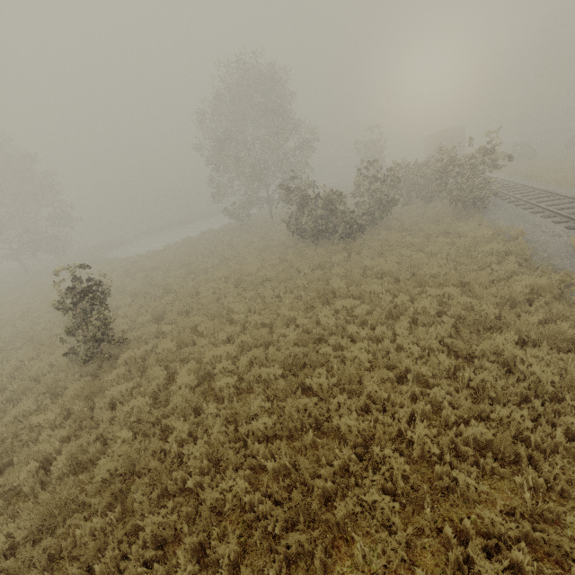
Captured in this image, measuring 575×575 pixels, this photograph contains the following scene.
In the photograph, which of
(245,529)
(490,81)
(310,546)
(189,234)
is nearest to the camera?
(310,546)

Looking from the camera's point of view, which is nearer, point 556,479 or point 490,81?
point 556,479

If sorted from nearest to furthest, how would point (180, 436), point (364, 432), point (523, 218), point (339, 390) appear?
point (364, 432), point (180, 436), point (339, 390), point (523, 218)

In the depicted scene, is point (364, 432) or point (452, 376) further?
point (452, 376)

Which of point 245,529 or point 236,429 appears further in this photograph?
point 236,429

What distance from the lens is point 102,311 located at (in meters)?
9.29

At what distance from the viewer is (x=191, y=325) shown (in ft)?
36.7

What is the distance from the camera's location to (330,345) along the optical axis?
8148 millimetres

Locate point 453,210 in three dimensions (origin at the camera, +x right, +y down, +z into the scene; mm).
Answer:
(10495, -4864, 18203)

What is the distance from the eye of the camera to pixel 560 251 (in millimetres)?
9594

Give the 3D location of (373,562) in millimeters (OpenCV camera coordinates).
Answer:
(1114, 3577, 3734)

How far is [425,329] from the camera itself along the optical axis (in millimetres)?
7715

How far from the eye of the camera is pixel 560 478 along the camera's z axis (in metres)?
4.01

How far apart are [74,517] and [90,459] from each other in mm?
1569

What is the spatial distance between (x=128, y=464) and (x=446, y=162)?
2011 cm

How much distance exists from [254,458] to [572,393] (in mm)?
5848

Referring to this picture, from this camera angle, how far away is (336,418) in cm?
538

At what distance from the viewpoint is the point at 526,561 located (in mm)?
3258

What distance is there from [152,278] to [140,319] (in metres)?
6.68
